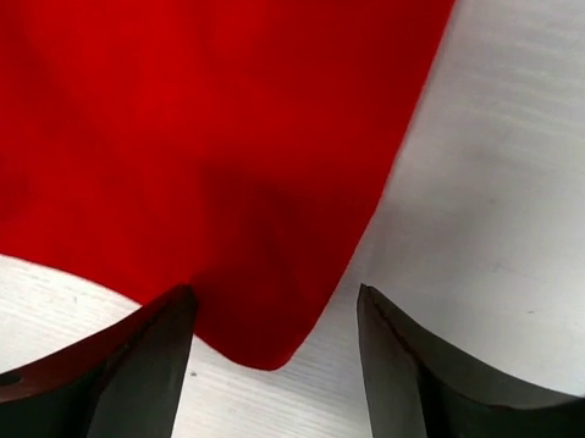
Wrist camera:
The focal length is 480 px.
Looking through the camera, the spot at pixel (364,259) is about 146 millimeters away.
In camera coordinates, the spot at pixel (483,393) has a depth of 67 millimeters.
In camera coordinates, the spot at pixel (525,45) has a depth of 106 millimeters.
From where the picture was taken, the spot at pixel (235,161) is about 128 millimeters away.
